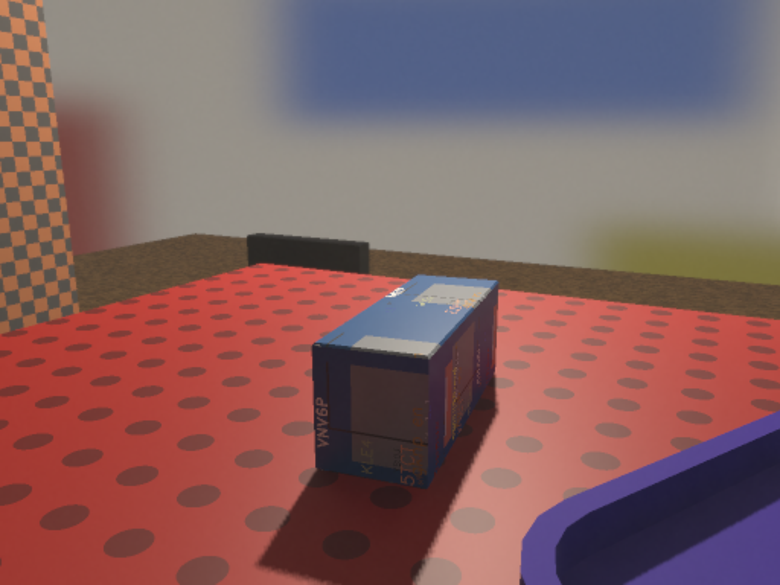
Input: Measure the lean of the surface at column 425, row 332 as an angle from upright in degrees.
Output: 90°
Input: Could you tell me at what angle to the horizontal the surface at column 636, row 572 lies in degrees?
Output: 0°
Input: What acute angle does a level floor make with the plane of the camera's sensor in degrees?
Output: 76°
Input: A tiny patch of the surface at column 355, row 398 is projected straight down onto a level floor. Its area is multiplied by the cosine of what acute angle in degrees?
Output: 90°
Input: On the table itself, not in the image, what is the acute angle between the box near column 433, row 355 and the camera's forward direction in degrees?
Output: 20°
